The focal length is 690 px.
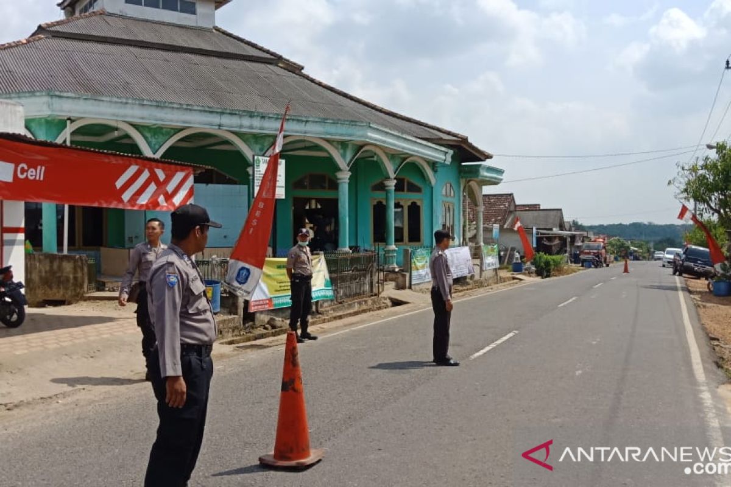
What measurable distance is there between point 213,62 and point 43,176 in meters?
13.7

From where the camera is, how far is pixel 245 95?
64.3 ft

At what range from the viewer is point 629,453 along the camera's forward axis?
554 centimetres

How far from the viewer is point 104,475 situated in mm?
5051

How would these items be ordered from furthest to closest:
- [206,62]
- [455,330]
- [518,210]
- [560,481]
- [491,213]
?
[518,210] → [491,213] → [206,62] → [455,330] → [560,481]

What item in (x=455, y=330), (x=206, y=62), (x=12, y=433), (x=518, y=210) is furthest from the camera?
(x=518, y=210)

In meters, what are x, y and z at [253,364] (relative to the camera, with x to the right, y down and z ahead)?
(-1.57, 1.69, 9.60)

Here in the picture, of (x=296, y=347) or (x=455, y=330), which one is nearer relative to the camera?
(x=296, y=347)

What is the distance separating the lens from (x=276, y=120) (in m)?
17.6

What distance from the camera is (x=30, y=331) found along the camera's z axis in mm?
10391

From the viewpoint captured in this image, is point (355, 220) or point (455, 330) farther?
point (355, 220)

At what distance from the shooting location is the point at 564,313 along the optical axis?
1597 cm

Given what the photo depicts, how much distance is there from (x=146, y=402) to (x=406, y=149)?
15.2m

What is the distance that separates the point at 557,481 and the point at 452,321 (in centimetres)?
937

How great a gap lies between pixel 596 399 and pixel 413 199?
18.1 m

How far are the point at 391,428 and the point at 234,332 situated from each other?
6.68 metres

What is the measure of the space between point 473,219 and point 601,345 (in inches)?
1430

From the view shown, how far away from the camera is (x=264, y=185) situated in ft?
34.9

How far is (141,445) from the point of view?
5.77 meters

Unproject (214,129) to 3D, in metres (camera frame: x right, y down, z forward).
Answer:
(-3.70, -2.80, 16.88)

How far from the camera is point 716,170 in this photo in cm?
2756

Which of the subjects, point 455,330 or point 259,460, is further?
point 455,330

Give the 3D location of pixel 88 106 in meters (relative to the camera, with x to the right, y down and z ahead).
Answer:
(-5.93, -2.94, 14.70)
